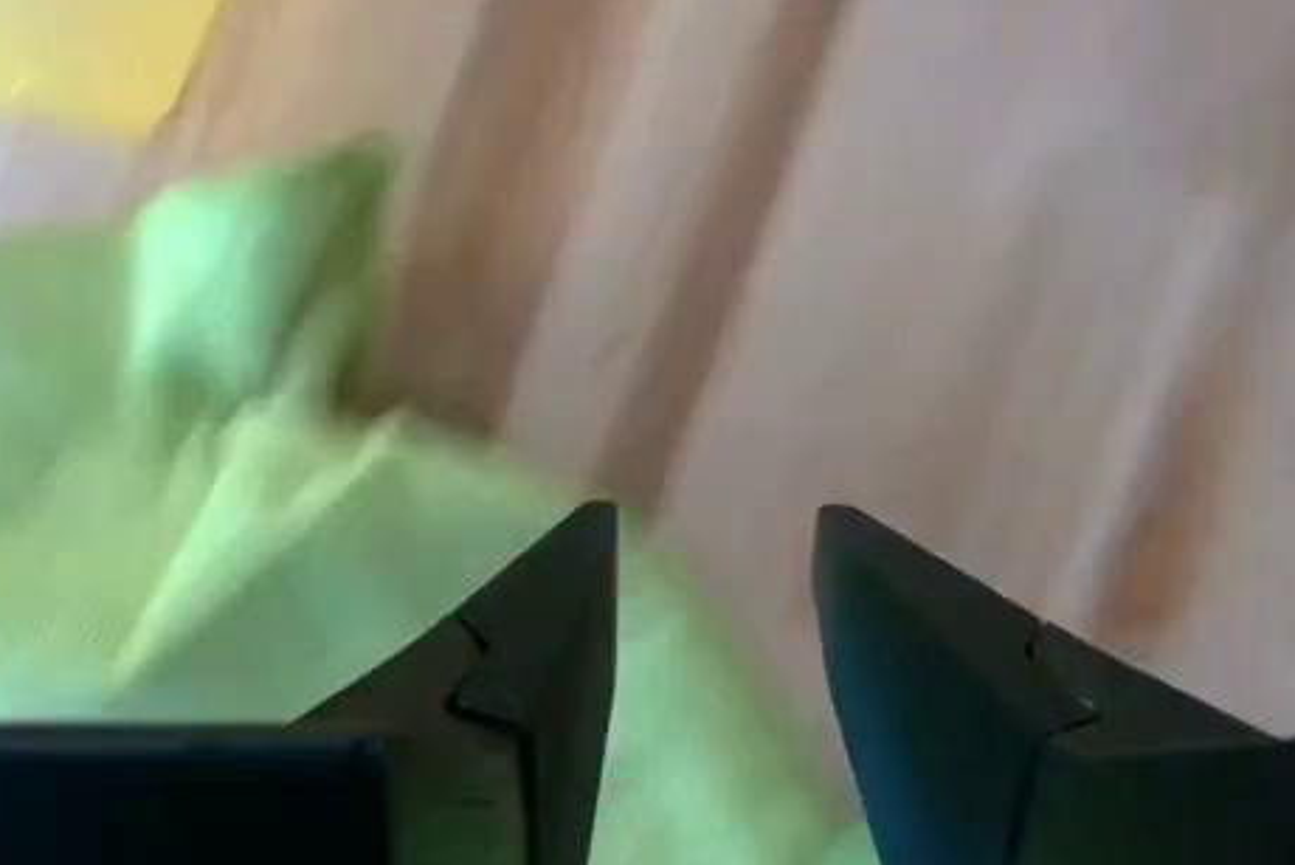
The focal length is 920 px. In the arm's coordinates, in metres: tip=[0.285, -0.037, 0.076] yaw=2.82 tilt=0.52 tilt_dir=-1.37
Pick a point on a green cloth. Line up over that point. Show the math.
Green cloth: pixel (1, 438)
Spot straight below the gripper: (815, 519)
Offset right in the image: about -0.197 m
Offset up in the image: about 0.019 m
Image right, in the arm's axes = (cos(yaw), sin(yaw)) = (cos(2.82), sin(2.82)) = (-0.949, 0.316)
Image up, in the arm's axes = (-sin(yaw), cos(yaw)) = (-0.316, -0.949)
Move = offset right * image right + offset up * image up = -0.197 * (-0.949, 0.316) + 0.019 * (-0.316, -0.949) = (0.181, -0.080) m
Target = tip + move = (0.285, -0.037) + (0.181, -0.080) = (0.466, -0.117) m
Distance to move = sqrt(0.181^2 + (-0.080)^2) = 0.198 m
Lined up already (within 0.02 m)? 0.198 >= 0.02, so no
